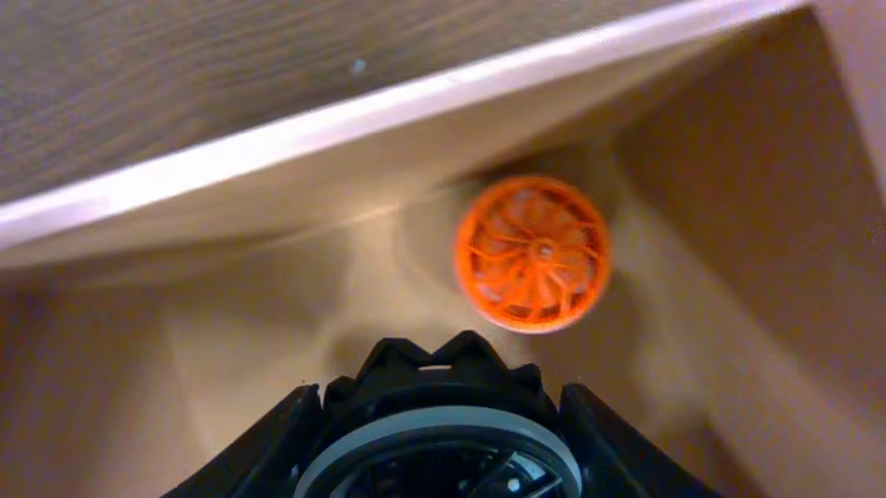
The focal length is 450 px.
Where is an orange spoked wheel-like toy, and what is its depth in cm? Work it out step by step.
Position in the image: (533, 237)
Opposite edges: (532, 177), (532, 332)
Span in the image = 332 - 177 = 155 px
Actual span ~ 5.1 cm
Depth = focal length * actual span / span in the image = 450 * 5.1 / 155 = 14.8 cm
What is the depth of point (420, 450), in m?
0.072
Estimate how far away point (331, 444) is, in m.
0.077
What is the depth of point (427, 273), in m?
0.170
